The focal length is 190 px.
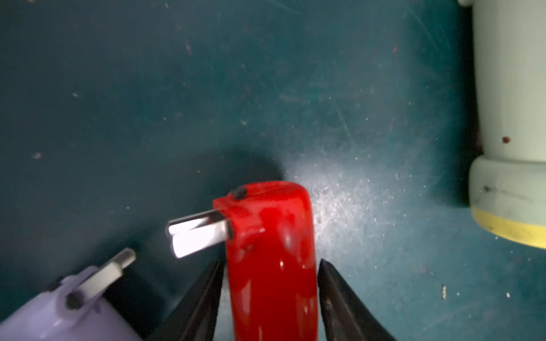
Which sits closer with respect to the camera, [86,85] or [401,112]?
[86,85]

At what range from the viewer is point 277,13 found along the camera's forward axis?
8.6 centimetres

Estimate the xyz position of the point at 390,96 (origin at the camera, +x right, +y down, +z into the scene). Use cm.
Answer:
(6.2, -3.3, 9.8)

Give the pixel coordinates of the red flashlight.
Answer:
[272, 224]

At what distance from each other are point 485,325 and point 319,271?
5.51 inches

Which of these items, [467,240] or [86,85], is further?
[467,240]

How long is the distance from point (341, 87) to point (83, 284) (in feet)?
0.472

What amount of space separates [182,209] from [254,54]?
0.076 m

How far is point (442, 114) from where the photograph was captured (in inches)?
4.07

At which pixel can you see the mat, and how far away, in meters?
[118,88], 0.082 meters

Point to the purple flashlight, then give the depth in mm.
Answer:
[59, 319], 74 mm

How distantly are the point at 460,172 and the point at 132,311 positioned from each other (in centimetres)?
19.2

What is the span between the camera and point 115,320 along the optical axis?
90 millimetres

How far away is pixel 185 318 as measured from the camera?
2.43 inches

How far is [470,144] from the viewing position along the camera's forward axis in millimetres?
108

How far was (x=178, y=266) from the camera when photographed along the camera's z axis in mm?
97

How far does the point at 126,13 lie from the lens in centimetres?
7.8

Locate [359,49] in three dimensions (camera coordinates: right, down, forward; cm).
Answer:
(4.3, -5.2, 9.3)

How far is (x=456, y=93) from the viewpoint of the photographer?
103 millimetres
